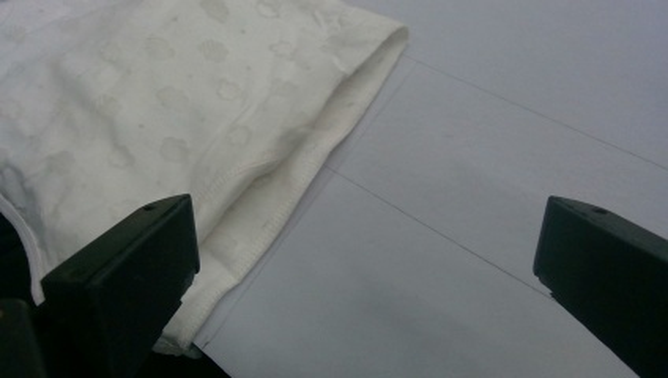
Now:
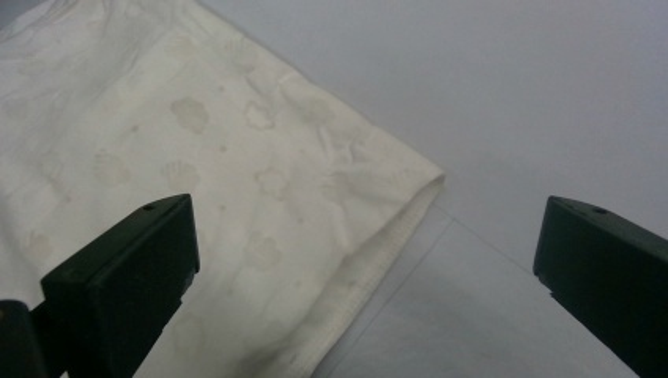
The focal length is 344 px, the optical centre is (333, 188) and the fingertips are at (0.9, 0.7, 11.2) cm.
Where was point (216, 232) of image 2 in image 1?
[246, 81]
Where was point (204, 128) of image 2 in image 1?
[226, 18]
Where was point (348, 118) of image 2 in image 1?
[334, 2]
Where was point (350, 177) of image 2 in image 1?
[341, 36]
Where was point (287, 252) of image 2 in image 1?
[301, 86]
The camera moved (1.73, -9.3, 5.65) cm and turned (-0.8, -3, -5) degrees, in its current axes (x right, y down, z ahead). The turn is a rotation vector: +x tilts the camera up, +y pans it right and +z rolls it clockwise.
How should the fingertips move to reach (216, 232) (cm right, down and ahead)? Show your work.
Match in image 1: (246, 81)
Lens distortion: small
With the camera's turn undone = (246, 81) rotated by (0.8, 3, 5) degrees = (274, 71)
Parallax in y = 71 − 232 = -161 px
Pixels from centre = 71 − 188 = -117 px
Depth = (focal length × move down − pixels from centre × move ahead) / parallax = (344 × (-9.3) − (-117) × 5.65) / (-161) = (-3199.2 − (-661.05)) / (-161) = -2538.15 / (-161) = 15.8 cm
Right of the camera = (x − centre x) × depth / focal length = (216 − 333) × 15.8 / 344 = -5.4 cm
Down from the camera = (y − centre y) × depth / focal length = (232 − 188) × 15.8 / 344 = 2.0 cm
From the fingertips = (right, down, depth) − fingertips = (-5.4, 2.0, 15.8) − (0.9, 0.7, 11.2) = (-6.3, 1.3, 4.6) cm
Between the fingers? no
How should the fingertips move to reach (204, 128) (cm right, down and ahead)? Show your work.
Match in image 1: (226, 18)
Lens distortion: small
With the camera's turn undone = (226, 18) rotated by (0.8, 3, 5) degrees = (260, 6)
Parallax in y = 6 − 128 = -122 px
Pixels from centre = 6 − 188 = -182 px
Depth = (focal length × move down − pixels from centre × move ahead) / parallax = (344 × (-9.3) − (-182) × 5.65) / (-122) = (-3199.2 − (-1028.3)) / (-122) = -2170.9 / (-122) = 17.8 cm
Right of the camera = (x − centre x) × depth / focal length = (204 − 333) × 17.8 / 344 = -6.7 cm
Down from the camera = (y − centre y) × depth / focal length = (128 − 188) × 17.8 / 344 = -3.1 cm
From the fingertips = (right, down, depth) − fingertips = (-6.7, -3.1, 17.8) − (0.9, 0.7, 11.2) = (-7.6, -3.8, 6.6) cm
Between the fingers? no
